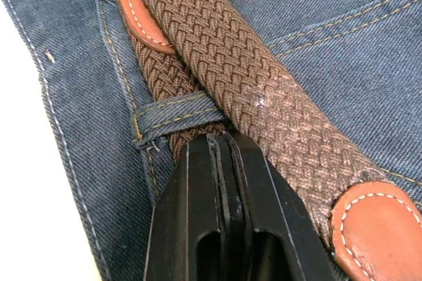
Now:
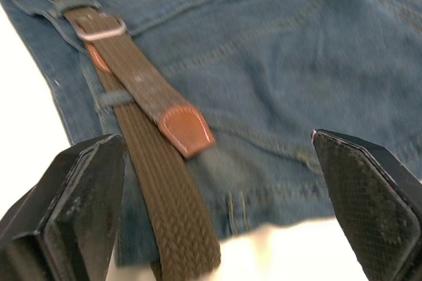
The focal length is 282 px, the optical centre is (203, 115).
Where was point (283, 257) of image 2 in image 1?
out of view
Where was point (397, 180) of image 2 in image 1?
on the gripper
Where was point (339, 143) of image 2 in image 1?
on the gripper
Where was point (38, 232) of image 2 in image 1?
on the gripper
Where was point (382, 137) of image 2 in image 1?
out of view
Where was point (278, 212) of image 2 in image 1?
out of view
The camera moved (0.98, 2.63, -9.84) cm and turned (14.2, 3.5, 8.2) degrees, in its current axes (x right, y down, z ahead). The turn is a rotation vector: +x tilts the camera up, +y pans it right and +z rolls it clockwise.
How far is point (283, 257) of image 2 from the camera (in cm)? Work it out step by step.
In image 1: out of view, so can't triangulate
Estimated depth: about 14.2 cm
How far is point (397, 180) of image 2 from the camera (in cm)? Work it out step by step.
In image 1: it moves with the camera, so can't triangulate
Estimated depth: about 6.3 cm
